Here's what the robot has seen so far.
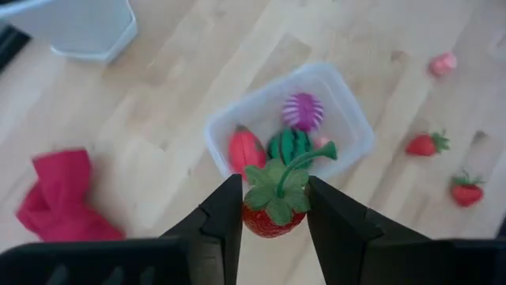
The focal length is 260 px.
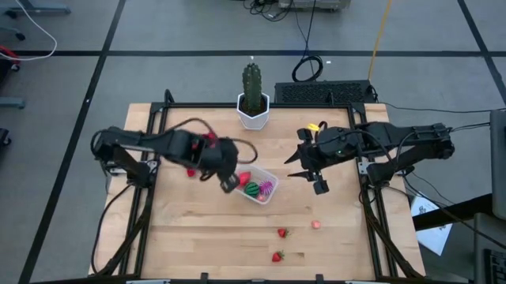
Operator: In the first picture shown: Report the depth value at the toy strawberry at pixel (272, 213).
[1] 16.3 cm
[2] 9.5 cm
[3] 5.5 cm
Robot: [2] 9.5 cm
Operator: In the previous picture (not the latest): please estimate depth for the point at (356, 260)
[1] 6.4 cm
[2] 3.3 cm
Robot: [1] 6.4 cm
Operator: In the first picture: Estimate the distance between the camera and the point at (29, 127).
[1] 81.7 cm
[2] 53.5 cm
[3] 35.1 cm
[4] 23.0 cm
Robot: [3] 35.1 cm
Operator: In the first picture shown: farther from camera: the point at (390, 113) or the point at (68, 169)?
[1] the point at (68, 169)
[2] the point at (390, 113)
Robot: [2] the point at (390, 113)
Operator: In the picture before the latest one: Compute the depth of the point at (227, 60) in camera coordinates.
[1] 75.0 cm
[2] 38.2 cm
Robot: [2] 38.2 cm
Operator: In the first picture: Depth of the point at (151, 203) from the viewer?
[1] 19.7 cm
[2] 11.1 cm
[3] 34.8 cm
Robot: [3] 34.8 cm
